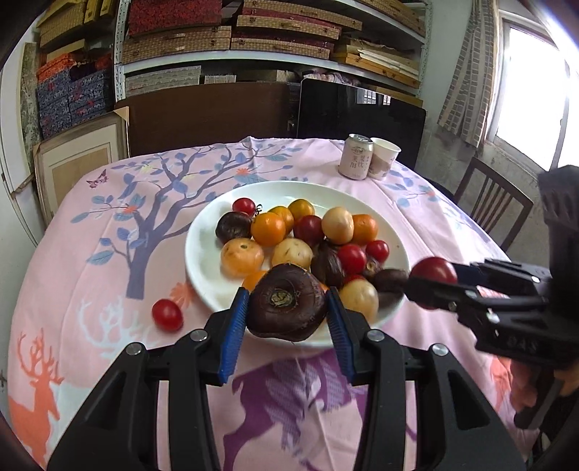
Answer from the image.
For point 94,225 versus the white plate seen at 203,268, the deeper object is point 94,225.
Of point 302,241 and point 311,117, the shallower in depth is point 302,241.
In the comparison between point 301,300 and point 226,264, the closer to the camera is point 301,300.
